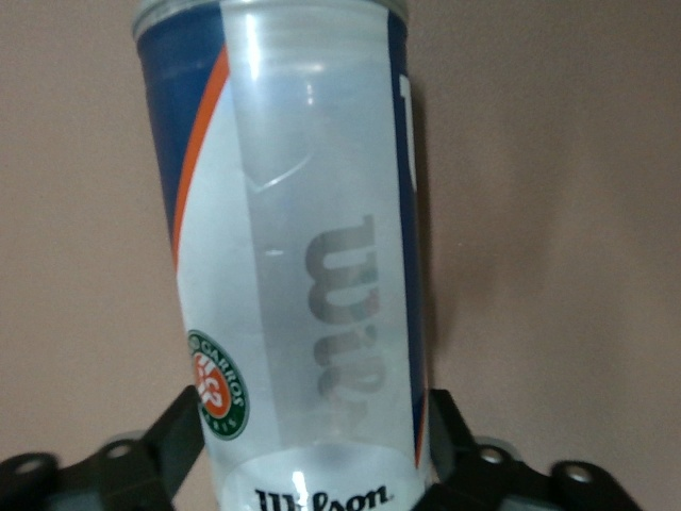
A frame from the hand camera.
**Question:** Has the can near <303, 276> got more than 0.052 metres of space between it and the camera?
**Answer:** yes

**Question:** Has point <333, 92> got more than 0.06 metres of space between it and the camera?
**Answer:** yes

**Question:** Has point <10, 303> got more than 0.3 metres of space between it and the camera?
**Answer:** no

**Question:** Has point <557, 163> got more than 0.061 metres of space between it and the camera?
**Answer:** yes

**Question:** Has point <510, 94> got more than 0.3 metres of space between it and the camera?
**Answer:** no

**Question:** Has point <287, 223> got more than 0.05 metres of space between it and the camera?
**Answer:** yes

